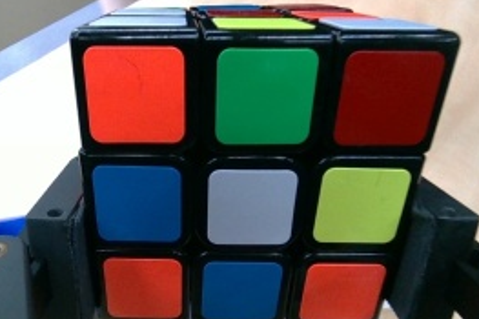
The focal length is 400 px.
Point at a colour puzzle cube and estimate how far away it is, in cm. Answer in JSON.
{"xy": [261, 108], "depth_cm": 6.7}
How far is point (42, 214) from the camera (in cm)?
7.2
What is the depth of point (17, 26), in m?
1.49
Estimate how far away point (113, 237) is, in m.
0.08
